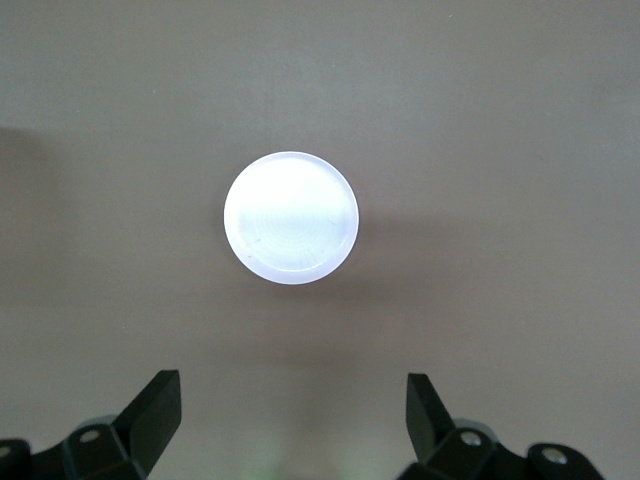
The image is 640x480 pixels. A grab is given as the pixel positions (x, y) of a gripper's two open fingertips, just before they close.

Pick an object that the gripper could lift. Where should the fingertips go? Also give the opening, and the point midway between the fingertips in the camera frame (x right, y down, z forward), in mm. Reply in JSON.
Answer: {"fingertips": [[276, 147], [284, 180]], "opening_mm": 45, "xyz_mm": [-58, -106, 530]}

